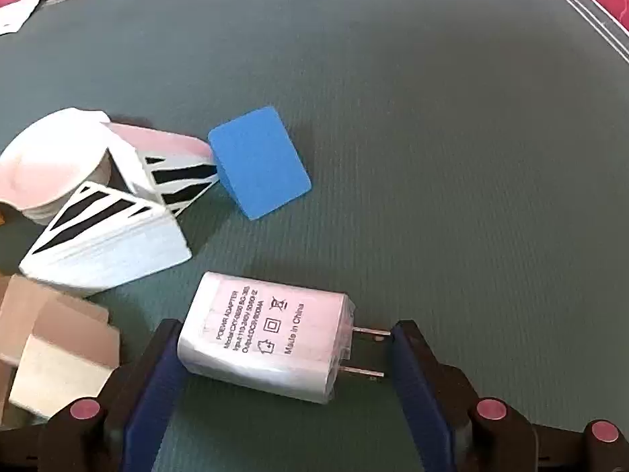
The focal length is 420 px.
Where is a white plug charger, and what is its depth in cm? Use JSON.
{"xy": [278, 339], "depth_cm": 10.6}
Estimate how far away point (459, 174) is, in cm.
17.0
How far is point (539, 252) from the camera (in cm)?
14.1
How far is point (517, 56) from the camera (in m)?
0.231
